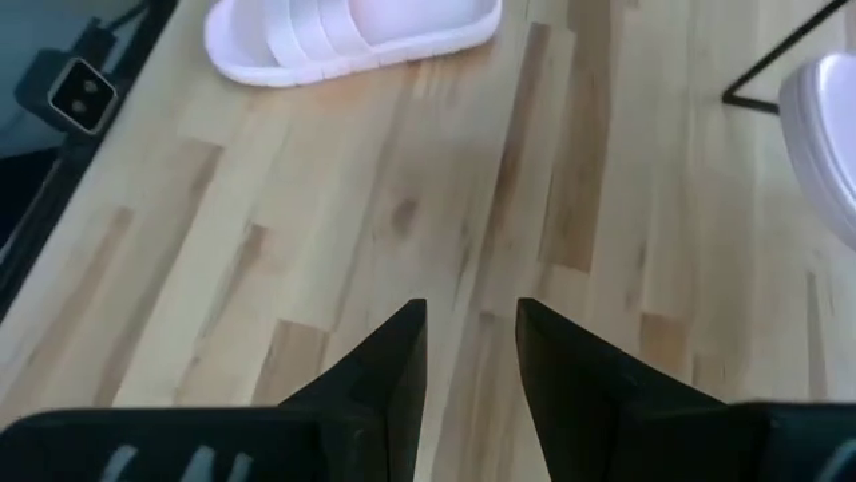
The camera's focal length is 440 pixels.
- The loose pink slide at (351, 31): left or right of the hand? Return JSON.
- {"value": "left"}
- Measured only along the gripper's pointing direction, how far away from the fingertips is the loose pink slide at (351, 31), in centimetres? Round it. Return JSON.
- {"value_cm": 27}
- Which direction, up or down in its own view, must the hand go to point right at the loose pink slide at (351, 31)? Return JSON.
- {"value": "up"}
